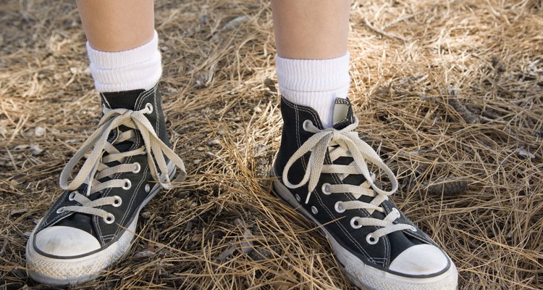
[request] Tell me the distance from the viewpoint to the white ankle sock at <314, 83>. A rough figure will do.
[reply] About 82 cm.
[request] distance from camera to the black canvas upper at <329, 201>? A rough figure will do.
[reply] About 84 cm.
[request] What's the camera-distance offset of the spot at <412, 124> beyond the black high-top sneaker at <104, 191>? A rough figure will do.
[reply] About 19 cm.
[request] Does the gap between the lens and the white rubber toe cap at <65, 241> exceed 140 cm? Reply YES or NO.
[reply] NO.
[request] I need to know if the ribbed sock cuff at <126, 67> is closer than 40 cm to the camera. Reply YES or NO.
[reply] NO.
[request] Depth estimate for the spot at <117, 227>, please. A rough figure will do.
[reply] About 86 cm.
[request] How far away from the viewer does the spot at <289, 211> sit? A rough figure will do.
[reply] About 89 cm.
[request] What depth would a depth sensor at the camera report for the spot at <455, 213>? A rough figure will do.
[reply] About 91 cm.
